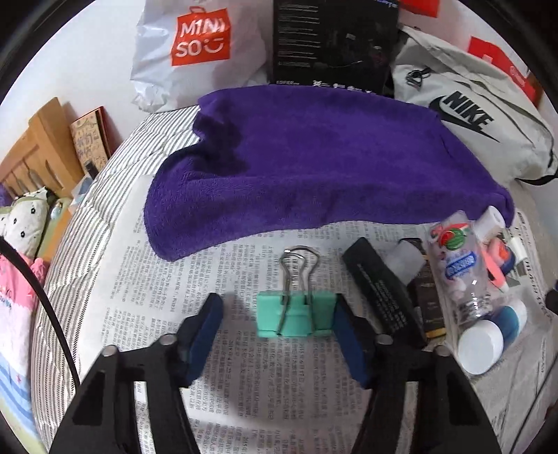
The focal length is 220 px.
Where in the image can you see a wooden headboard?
(31,154)

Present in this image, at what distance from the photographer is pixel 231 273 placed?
0.133 meters

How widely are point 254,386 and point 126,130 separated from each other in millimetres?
686

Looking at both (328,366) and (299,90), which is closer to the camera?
(328,366)

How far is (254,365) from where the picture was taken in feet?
0.335

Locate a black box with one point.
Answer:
[331, 38]

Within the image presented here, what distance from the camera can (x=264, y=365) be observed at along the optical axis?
0.102 metres

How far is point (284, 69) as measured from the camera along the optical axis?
0.922ft

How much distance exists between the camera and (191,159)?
13.5 cm

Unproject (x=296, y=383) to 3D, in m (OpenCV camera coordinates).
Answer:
(0.011, 0.075, 0.096)

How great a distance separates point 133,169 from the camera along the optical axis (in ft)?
0.656

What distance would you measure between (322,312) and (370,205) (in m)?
0.082

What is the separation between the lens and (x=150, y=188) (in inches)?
5.00

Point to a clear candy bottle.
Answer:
(460, 265)

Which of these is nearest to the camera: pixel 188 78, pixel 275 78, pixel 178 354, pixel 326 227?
pixel 178 354

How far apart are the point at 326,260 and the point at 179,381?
112 mm

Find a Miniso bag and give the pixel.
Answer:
(199, 52)

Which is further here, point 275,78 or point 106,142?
point 106,142

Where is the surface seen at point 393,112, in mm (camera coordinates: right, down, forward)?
(179, -197, 245)

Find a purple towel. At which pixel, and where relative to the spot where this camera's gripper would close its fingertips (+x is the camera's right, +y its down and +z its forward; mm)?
(314, 157), offset (37, -115, 60)

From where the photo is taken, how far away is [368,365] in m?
0.063

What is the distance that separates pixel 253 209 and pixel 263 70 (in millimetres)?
317

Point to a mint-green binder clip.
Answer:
(295, 313)
